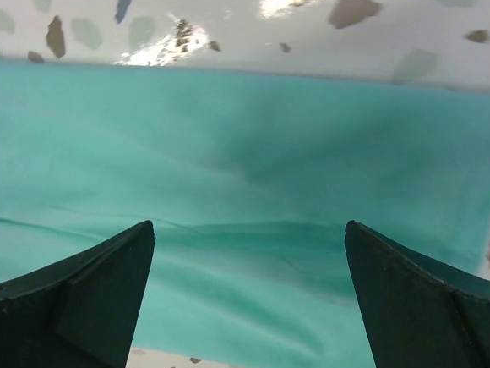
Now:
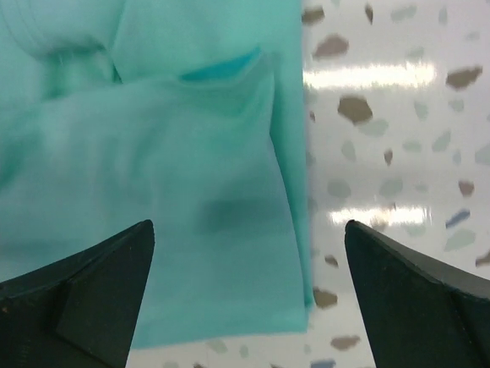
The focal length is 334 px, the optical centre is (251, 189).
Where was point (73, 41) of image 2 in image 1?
out of view
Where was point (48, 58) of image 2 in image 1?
out of view
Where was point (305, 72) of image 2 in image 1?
out of view
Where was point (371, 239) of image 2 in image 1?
on the gripper
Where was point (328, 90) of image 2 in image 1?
out of view
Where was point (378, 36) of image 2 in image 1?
out of view
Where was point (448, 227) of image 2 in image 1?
[118, 21]
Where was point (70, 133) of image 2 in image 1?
out of view
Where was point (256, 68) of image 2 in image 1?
out of view
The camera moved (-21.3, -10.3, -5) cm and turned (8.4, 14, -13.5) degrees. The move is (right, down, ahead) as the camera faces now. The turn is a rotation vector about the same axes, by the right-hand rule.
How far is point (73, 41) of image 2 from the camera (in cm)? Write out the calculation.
Match in image 1: out of view, so can't triangulate
Depth: about 20.3 cm
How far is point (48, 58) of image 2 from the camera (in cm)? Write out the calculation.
Match in image 1: out of view, so can't triangulate
Depth: about 20.8 cm
